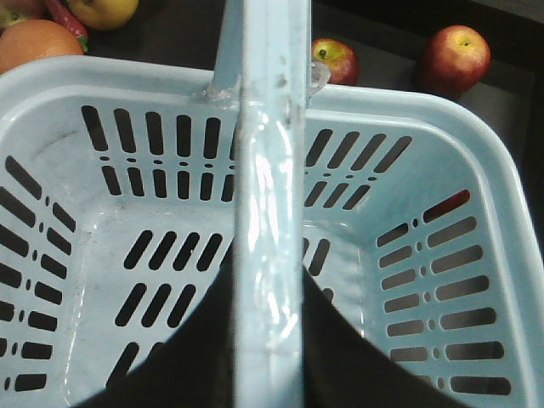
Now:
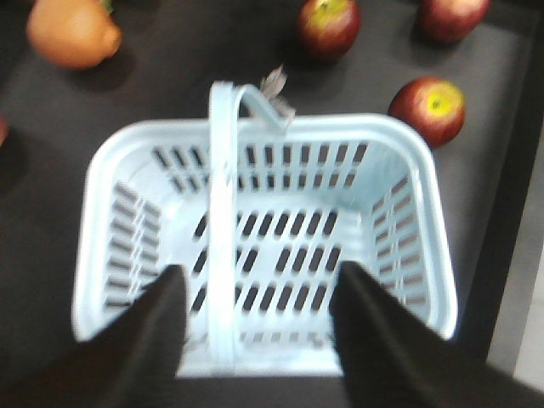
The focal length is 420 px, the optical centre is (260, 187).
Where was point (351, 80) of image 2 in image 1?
hidden
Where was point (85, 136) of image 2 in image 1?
hidden
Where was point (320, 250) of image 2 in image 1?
hidden
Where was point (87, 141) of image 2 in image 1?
hidden
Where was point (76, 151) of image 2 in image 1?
hidden
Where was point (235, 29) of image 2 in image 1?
hidden
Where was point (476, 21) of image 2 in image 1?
[477, 78]
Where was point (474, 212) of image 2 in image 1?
hidden
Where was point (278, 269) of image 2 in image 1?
hidden
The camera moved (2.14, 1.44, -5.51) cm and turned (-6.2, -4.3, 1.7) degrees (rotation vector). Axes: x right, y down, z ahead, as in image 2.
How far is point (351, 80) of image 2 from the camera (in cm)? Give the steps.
In image 1: hidden, so can't triangulate
Estimated depth ≈ 53.6 cm
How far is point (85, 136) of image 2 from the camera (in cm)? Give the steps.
In image 1: hidden, so can't triangulate
Estimated depth ≈ 52.7 cm
